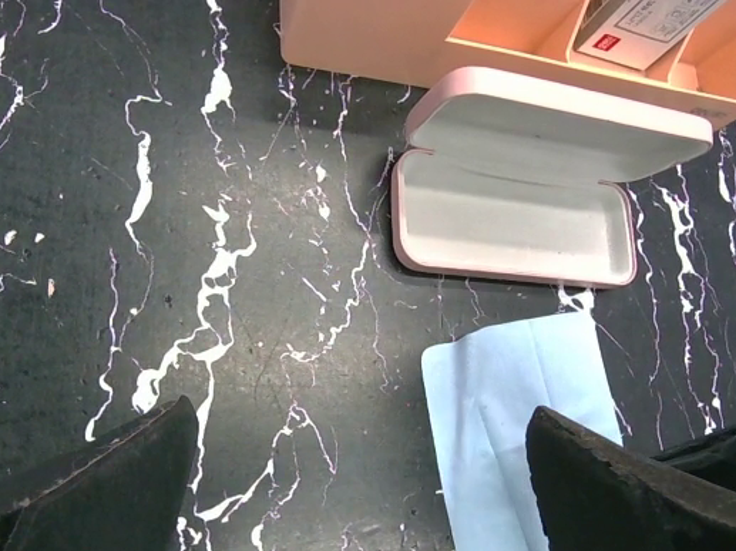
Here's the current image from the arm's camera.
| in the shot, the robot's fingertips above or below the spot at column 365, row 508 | above |
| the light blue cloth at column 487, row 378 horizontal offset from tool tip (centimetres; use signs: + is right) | 7 |
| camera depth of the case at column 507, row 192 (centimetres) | 34 |
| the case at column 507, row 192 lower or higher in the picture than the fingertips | higher |
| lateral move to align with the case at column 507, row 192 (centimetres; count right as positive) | 9 |
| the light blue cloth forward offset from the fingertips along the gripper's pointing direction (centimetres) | 11 |
